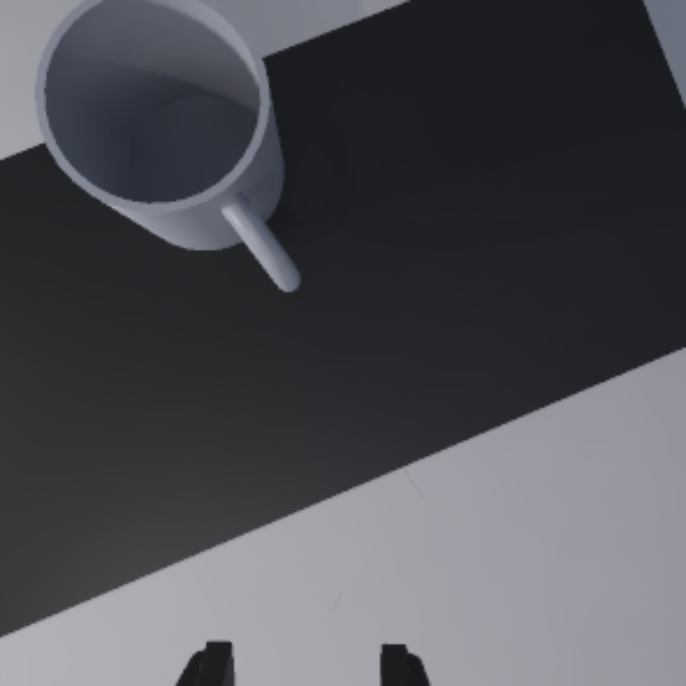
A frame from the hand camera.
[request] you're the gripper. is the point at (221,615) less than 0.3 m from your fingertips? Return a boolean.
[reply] true
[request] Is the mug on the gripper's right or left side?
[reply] left
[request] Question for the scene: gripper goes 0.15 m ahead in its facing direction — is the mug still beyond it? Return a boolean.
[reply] true
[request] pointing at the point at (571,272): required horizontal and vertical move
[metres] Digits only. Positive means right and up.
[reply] [0.112, 0.019]
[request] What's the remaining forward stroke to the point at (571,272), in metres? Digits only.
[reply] 0.222
